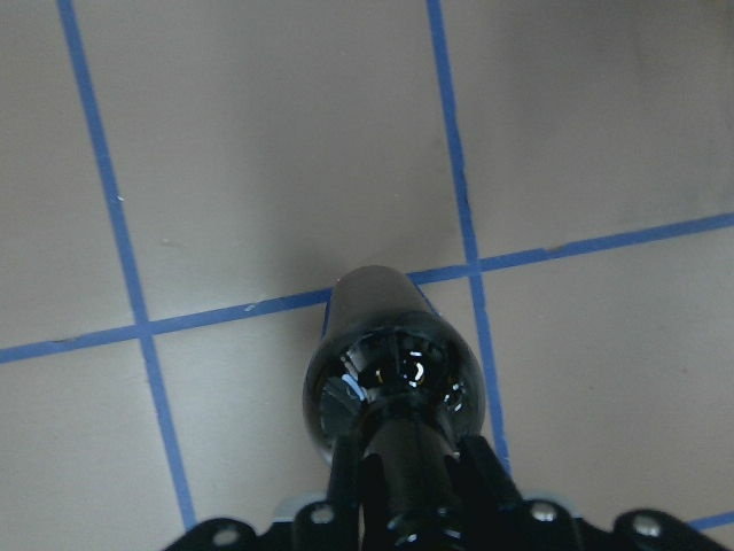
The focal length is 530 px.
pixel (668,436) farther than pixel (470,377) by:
214 mm
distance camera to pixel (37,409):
382 mm
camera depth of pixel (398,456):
147 mm
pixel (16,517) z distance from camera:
390 mm
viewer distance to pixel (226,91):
367 mm
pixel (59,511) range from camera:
392 mm
